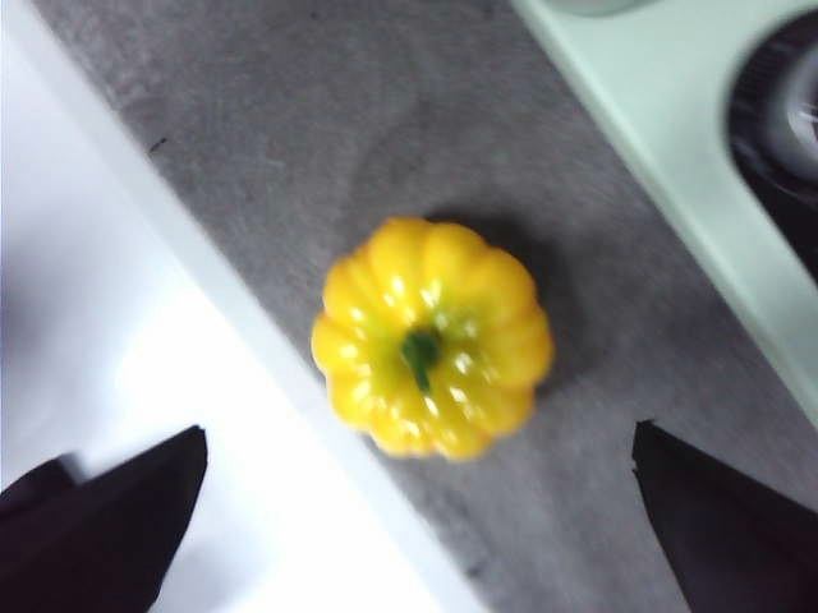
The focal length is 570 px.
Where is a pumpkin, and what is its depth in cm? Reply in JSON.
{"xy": [433, 337], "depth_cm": 17.7}
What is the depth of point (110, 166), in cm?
24.5
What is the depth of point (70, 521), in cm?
8.3
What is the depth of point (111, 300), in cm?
25.6
